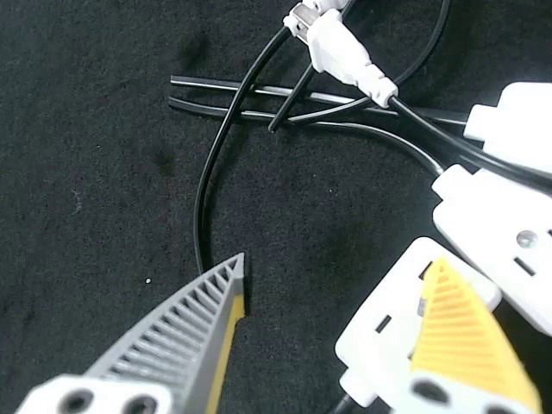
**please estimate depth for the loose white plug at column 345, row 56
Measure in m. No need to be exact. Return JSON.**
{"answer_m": 0.15}

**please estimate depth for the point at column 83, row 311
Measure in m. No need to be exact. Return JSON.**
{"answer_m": 0.20}

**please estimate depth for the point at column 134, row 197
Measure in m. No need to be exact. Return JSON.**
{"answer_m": 0.20}

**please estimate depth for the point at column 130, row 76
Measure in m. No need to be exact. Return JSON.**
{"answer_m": 0.21}

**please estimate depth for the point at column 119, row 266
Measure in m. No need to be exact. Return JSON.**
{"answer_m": 0.19}

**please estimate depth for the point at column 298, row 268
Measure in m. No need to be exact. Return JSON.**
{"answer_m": 0.16}

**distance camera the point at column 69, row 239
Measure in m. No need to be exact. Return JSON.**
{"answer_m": 0.21}

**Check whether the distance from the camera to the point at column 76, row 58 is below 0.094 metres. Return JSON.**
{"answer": false}

